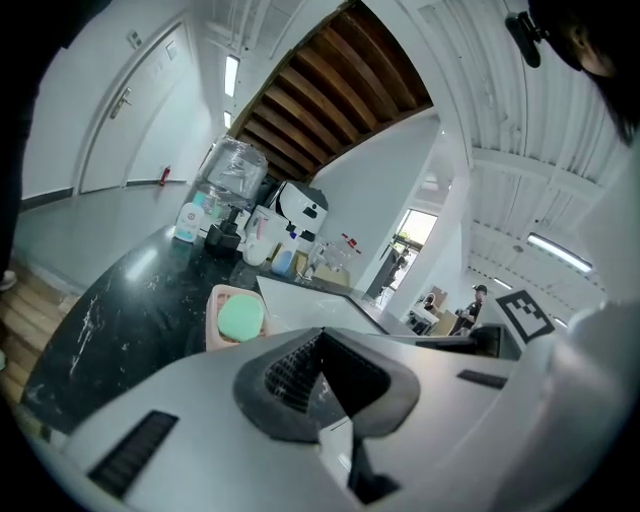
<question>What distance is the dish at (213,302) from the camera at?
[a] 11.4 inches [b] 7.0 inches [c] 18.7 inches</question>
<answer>b</answer>
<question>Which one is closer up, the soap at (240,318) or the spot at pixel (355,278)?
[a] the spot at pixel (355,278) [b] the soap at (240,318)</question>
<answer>b</answer>
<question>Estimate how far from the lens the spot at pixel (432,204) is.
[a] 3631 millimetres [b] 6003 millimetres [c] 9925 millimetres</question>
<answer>a</answer>
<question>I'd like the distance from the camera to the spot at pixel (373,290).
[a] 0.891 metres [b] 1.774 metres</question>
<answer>b</answer>
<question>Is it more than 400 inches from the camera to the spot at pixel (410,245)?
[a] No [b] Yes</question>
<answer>a</answer>
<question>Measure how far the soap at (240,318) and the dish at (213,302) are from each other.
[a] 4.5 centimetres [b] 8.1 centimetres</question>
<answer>a</answer>
